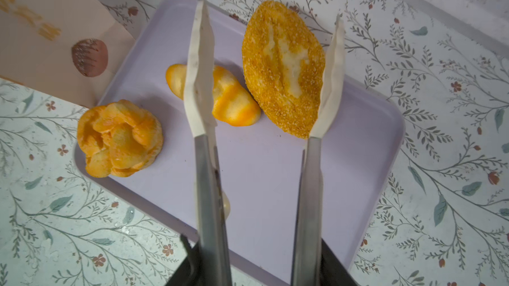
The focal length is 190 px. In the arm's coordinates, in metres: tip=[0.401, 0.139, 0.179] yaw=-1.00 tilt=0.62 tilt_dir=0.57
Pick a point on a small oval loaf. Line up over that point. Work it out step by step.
Small oval loaf: at (232, 99)
Going straight down, the gripper lands at: (259, 199)
Error right in the image ≈ -0.032 m
Error up in the image ≈ 0.117 m
Image right, in the arm's axes = (cos(yaw), sin(yaw)) = (cos(-1.00), sin(-1.00)) = (0.540, -0.841)
Image up, in the arm's axes = (-sin(yaw), cos(yaw)) = (0.841, 0.540)
Move = error right · image right + error up · image up = -0.032 · (0.540, -0.841) + 0.117 · (0.841, 0.540) = (0.081, 0.090) m
Target = tip + move = (0.401, 0.139) + (0.081, 0.090) = (0.482, 0.229) m
Length of the move = √(0.081² + 0.090²) = 0.121 m
Lined up before the move (within 0.02 m)? 0.121 ≥ 0.02, so no
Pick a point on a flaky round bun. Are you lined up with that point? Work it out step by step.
Flaky round bun: at (120, 138)
Going straight down, the gripper lands at: (259, 199)
Error right in the image ≈ -0.153 m
Error up in the image ≈ 0.069 m
Image right, in the arm's axes = (cos(yaw), sin(yaw)) = (cos(-1.00), sin(-1.00)) = (0.540, -0.841)
Image up, in the arm's axes = (-sin(yaw), cos(yaw)) = (0.841, 0.540)
Move = error right · image right + error up · image up = -0.153 · (0.540, -0.841) + 0.069 · (0.841, 0.540) = (-0.025, 0.166) m
Target = tip + move = (0.401, 0.139) + (-0.025, 0.166) = (0.376, 0.305) m
Length of the move = √((-0.025)² + 0.166²) = 0.168 m
Lined up (within 0.02 m)? 0.168 ≥ 0.02, so no
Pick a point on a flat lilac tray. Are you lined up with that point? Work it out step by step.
Flat lilac tray: at (271, 165)
Going straight down, the gripper lands at: (259, 199)
Error right in the image ≈ 0.017 m
Error up in the image ≈ 0.043 m
Image right, in the arm's axes = (cos(yaw), sin(yaw)) = (cos(-1.00), sin(-1.00)) = (0.540, -0.841)
Image up, in the arm's axes = (-sin(yaw), cos(yaw)) = (0.841, 0.540)
Move = error right · image right + error up · image up = 0.017 · (0.540, -0.841) + 0.043 · (0.841, 0.540) = (0.045, 0.009) m
Target = tip + move = (0.401, 0.139) + (0.045, 0.009) = (0.446, 0.148) m
Length of the move = √(0.045² + 0.009²) = 0.046 m
Lined up (within 0.02 m)? 0.046 ≥ 0.02, so no
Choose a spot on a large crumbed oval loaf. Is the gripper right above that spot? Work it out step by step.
Large crumbed oval loaf: at (283, 70)
Going straight down, the gripper lands at: (259, 199)
Error right in the image ≈ 0.026 m
Error up in the image ≈ 0.138 m
Image right, in the arm's axes = (cos(yaw), sin(yaw)) = (cos(-1.00), sin(-1.00)) = (0.540, -0.841)
Image up, in the arm's axes = (-sin(yaw), cos(yaw)) = (0.841, 0.540)
Move = error right · image right + error up · image up = 0.026 · (0.540, -0.841) + 0.138 · (0.841, 0.540) = (0.130, 0.053) m
Target = tip + move = (0.401, 0.139) + (0.130, 0.053) = (0.531, 0.192) m
Length of the move = √(0.130² + 0.053²) = 0.140 m
Lined up (within 0.02 m)? 0.140 ≥ 0.02, so no
